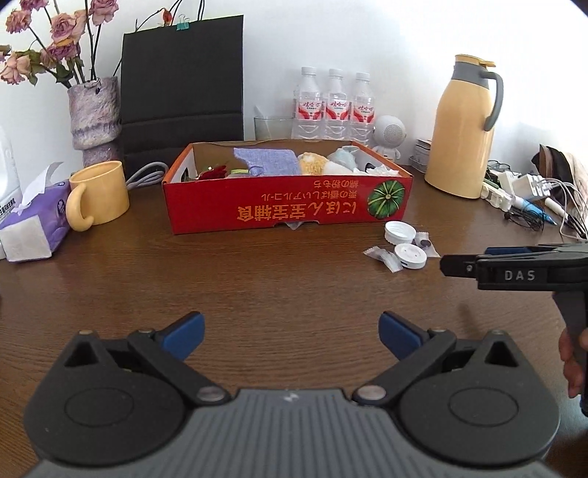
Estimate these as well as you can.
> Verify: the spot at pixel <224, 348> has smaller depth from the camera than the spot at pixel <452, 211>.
yes
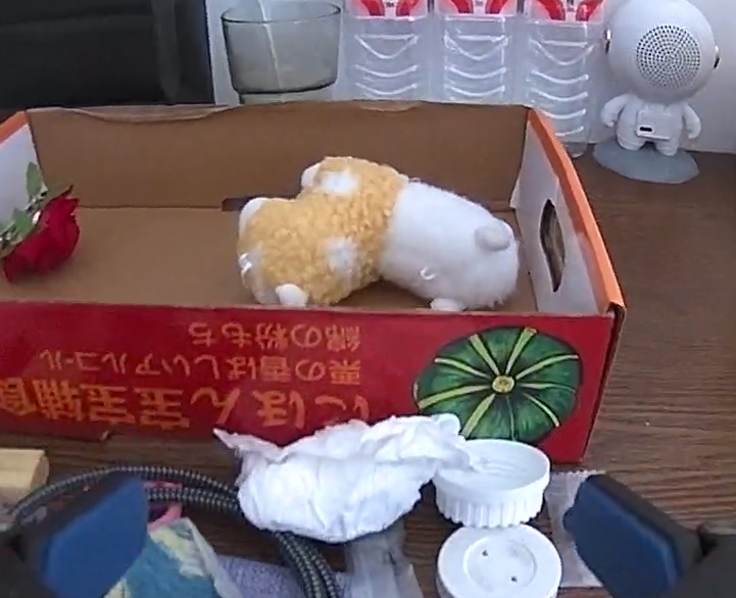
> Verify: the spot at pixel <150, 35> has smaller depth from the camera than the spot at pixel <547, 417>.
no
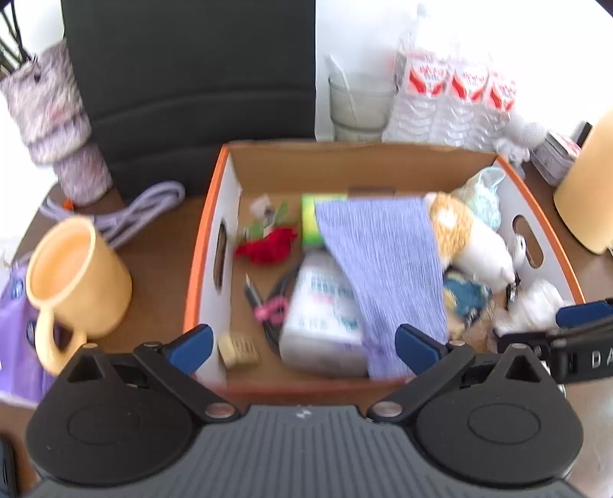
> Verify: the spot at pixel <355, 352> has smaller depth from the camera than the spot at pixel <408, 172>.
yes
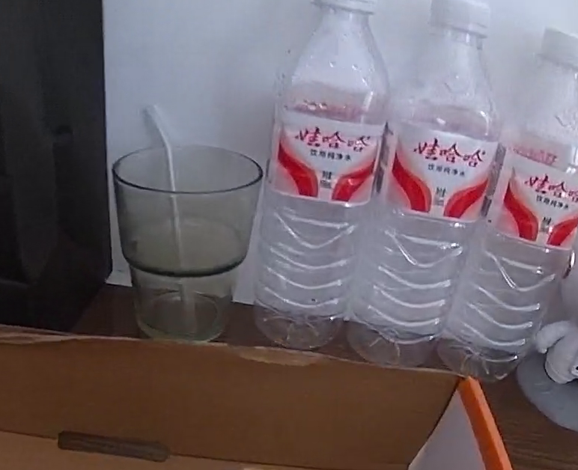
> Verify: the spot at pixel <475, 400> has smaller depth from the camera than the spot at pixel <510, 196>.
yes
